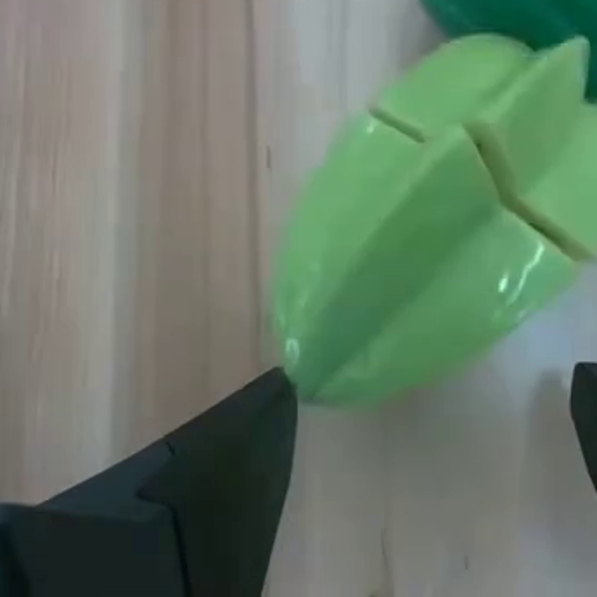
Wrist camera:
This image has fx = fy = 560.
> Where do I need to move, side to side and up and down, to be pointing at the light green ribbed fruit at (459, 217)?
0.2 cm right / 3.5 cm up
